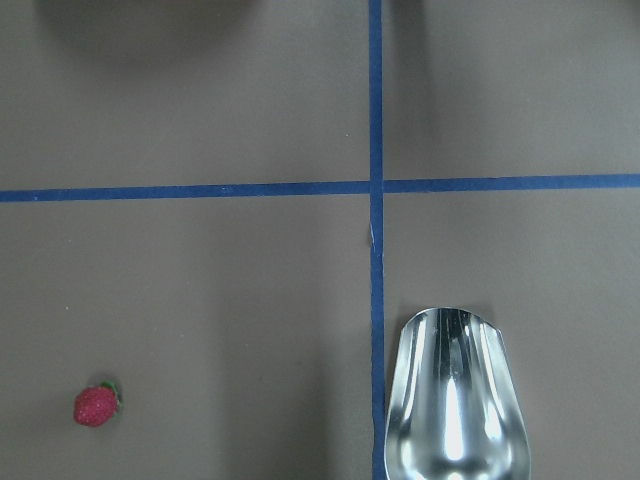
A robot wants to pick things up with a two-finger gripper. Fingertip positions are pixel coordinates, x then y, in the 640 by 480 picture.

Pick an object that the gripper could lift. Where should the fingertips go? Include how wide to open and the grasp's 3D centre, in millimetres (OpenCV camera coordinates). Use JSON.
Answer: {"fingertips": [[85, 373], [115, 430]], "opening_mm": 52, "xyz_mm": [-178, 132, 374]}

